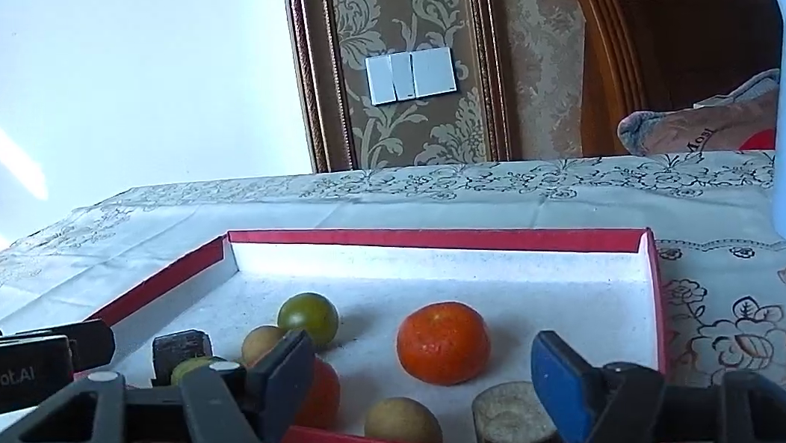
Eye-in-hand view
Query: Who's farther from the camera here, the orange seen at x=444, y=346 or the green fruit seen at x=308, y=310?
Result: The green fruit.
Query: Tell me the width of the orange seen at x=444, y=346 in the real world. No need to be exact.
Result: 4 cm.
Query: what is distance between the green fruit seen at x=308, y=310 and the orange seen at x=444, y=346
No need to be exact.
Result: 9 cm.
